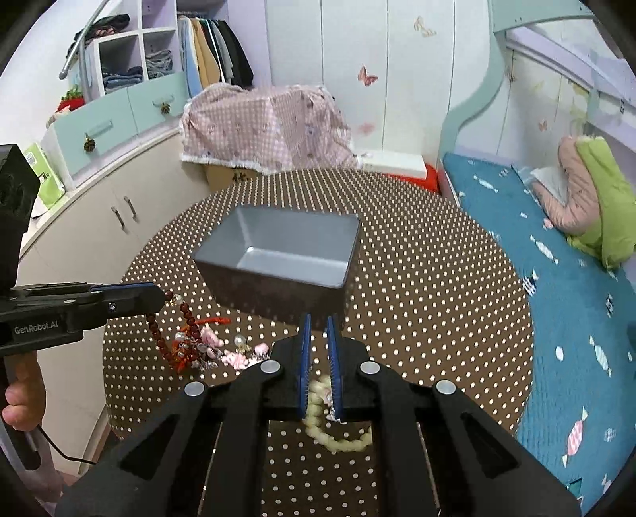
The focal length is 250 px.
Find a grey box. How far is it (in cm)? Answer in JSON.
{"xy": [279, 264], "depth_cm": 29.1}
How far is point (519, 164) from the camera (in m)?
1.14
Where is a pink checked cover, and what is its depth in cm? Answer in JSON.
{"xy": [263, 130], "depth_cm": 86.1}
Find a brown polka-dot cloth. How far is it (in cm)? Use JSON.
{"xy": [438, 308], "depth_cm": 23.4}
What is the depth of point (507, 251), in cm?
67.9
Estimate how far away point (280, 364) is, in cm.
8.0
